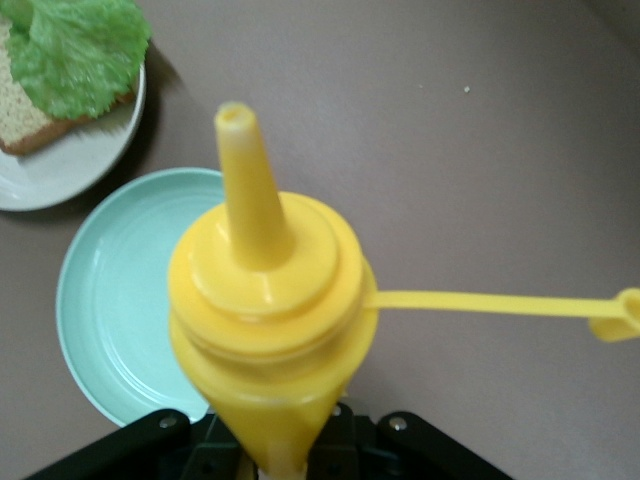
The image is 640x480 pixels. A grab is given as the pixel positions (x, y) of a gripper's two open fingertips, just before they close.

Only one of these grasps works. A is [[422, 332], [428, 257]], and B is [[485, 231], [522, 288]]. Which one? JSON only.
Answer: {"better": "A", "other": "finger_hits_object"}

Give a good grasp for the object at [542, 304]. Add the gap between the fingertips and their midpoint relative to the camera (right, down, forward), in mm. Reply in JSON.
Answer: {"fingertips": [[465, 280], [472, 322]], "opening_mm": 30, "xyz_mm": [105, 43, 276]}

